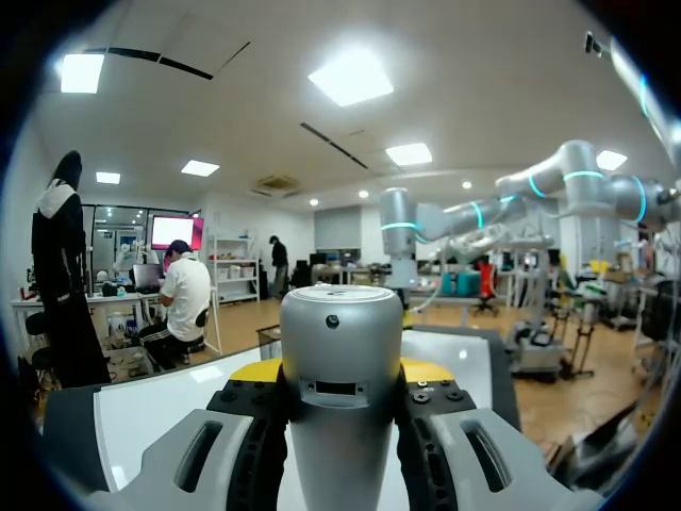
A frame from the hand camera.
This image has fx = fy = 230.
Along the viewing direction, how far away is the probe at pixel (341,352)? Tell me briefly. The z-distance from the camera to the probe at pixel (341,352) is 0.071 m.
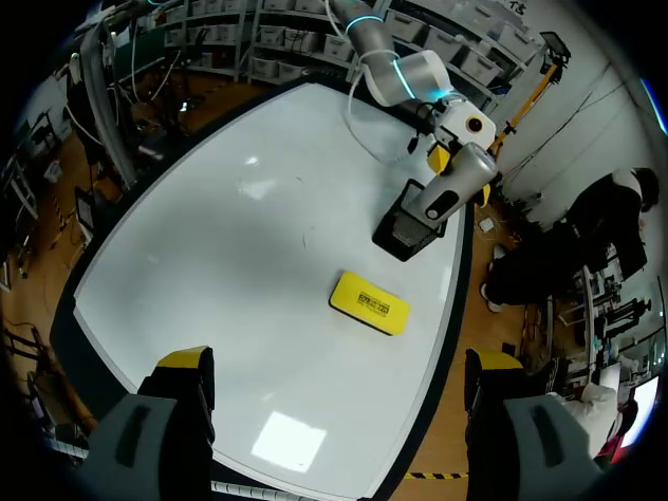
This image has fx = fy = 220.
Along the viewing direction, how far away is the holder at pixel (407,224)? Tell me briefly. The z-distance from the camera to the holder at pixel (407,224) is 0.295 m.
